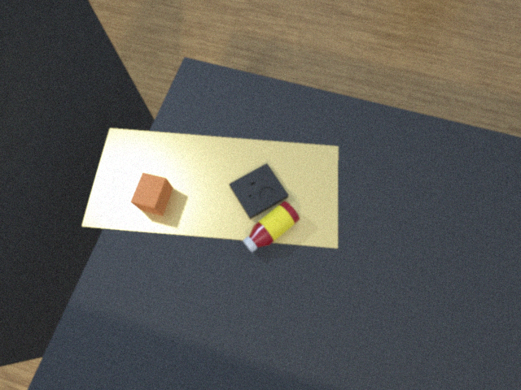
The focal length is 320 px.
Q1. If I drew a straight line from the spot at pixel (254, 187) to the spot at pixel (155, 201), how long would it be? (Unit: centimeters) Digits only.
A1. 20.3

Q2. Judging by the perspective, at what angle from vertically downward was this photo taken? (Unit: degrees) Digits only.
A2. 20

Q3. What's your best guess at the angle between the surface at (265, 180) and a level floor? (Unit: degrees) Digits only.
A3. 0

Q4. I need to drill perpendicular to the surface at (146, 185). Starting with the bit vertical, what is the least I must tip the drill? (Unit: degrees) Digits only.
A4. 0

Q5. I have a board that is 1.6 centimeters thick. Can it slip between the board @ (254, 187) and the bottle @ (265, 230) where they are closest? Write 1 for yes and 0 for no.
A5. 0

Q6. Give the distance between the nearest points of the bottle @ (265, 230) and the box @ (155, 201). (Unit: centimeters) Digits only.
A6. 18.0

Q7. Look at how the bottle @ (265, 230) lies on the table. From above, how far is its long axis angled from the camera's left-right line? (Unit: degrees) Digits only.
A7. 39

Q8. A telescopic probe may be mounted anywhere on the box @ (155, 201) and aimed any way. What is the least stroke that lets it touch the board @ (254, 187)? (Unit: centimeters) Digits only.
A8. 12.2

